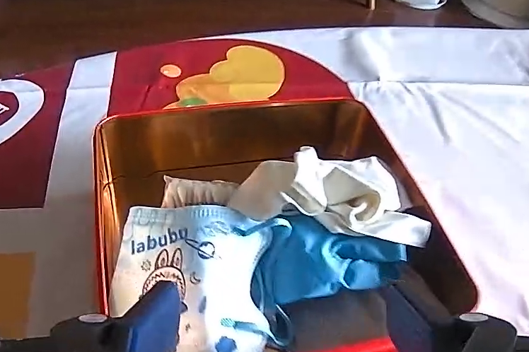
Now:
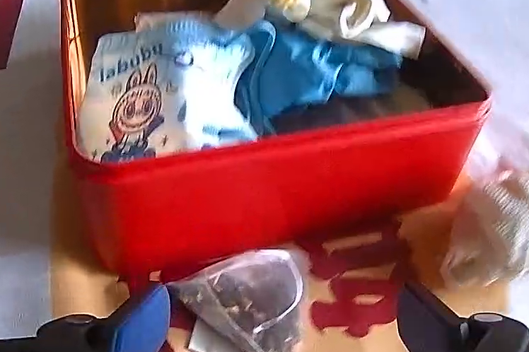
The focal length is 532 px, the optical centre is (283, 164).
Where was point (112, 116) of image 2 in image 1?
[141, 291]
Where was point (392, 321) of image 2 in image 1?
out of view
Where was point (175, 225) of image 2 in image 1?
out of view
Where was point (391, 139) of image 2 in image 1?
out of view
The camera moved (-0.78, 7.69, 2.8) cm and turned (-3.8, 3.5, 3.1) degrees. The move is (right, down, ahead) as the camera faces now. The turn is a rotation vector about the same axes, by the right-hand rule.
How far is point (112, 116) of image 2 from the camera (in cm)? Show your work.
In image 1: (141, 291)
Lens distortion: too large to triangulate
Depth by eye ≈ 24.1 cm
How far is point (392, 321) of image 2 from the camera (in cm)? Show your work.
In image 1: out of view, so can't triangulate
Depth by eye ≈ 20.9 cm
